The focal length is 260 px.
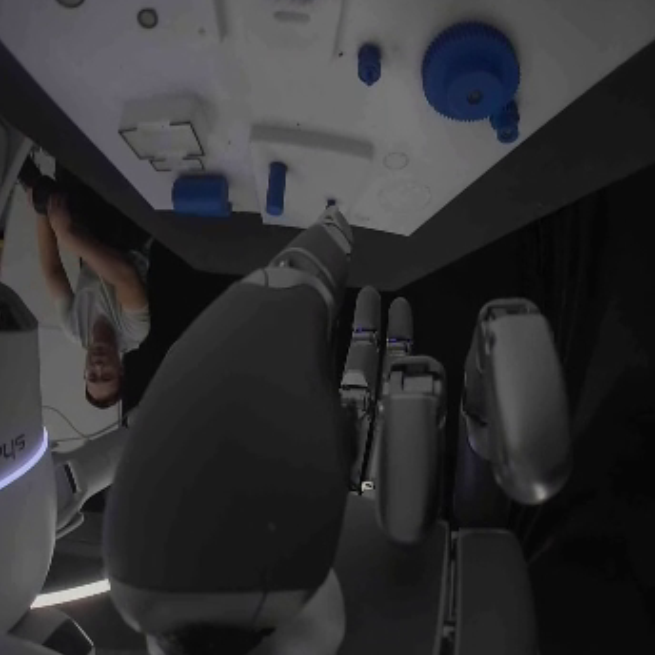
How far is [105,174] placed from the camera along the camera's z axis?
0.733ft

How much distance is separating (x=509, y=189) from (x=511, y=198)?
0.017 meters

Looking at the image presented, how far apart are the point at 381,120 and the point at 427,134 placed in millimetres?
37

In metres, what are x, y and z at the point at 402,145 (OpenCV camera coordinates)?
(0.064, -0.121, 0.192)

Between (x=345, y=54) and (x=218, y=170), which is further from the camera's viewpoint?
(x=218, y=170)

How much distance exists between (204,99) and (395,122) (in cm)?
14.6

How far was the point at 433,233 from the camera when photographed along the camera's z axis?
33.1cm

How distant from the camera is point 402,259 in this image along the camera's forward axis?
44.5cm

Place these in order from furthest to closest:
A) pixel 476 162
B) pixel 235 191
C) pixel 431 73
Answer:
pixel 235 191 > pixel 476 162 > pixel 431 73

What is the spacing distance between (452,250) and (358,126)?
0.254 m

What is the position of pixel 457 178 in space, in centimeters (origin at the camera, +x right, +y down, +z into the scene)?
(12.3, -11.3, 21.2)

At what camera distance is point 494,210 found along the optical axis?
24.9 cm

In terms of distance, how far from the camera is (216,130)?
18.7 centimetres

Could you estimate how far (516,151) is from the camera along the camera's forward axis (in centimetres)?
16.3

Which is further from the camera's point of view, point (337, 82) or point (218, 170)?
point (218, 170)

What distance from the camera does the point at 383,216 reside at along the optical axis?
0.308m

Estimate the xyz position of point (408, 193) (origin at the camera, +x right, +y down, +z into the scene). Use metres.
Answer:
(0.085, -0.112, 0.250)

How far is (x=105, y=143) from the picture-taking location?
173mm

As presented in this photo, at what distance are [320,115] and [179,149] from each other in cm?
12.3

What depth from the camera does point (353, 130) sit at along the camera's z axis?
0.187m

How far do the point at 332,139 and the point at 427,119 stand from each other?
7.8 cm

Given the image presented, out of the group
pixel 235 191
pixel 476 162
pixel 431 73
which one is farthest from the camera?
pixel 235 191

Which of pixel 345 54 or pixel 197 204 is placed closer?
pixel 345 54
